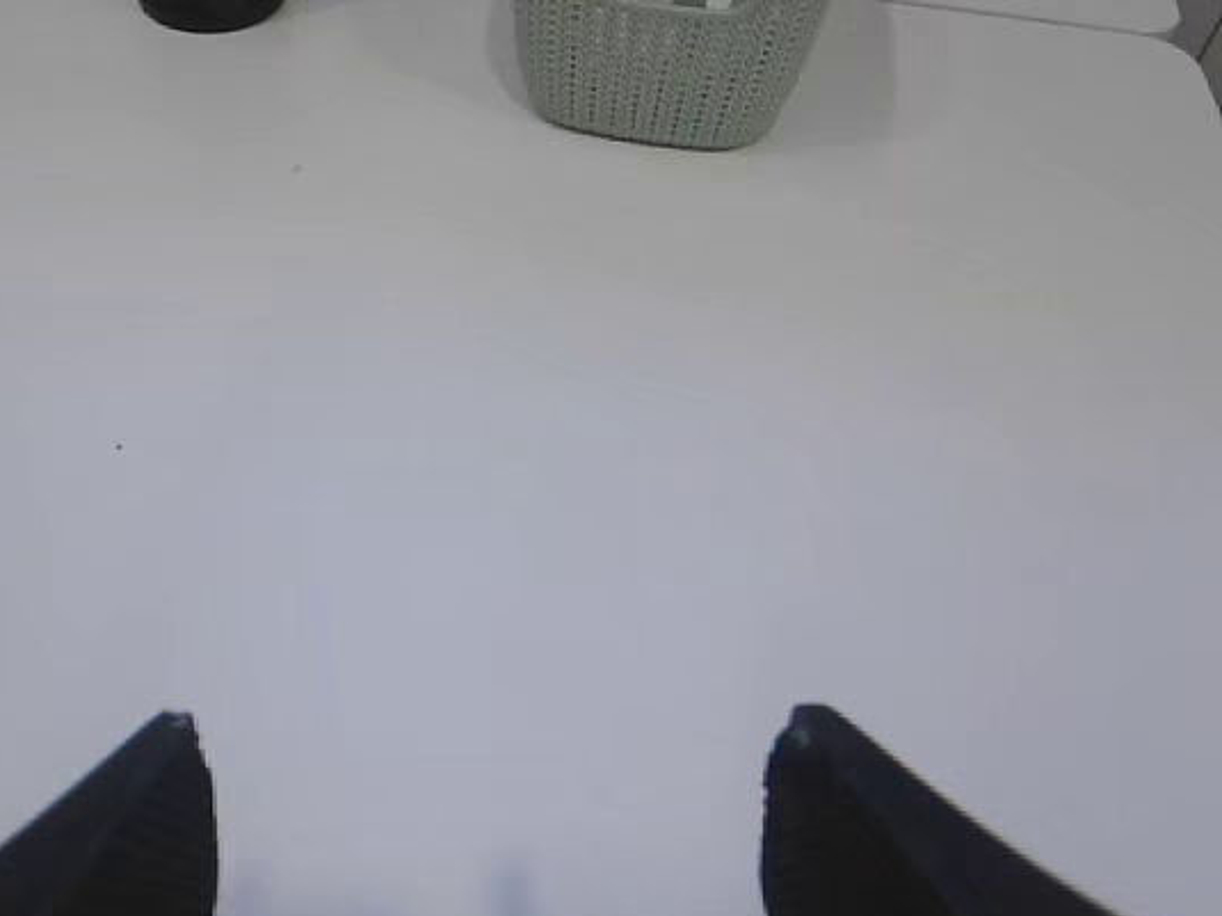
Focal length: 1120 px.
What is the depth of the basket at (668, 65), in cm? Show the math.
Real size: about 13.2 cm
Edges: (521, 75), (800, 75)
Size in the image = 800 - 521 = 279 px
Distance from the camera = focal length * real size / size in the image = 1120 * 13.2 / 279 = 53.0 cm
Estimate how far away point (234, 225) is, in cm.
50.2
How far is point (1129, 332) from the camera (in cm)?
47.9
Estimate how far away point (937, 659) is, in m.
0.378
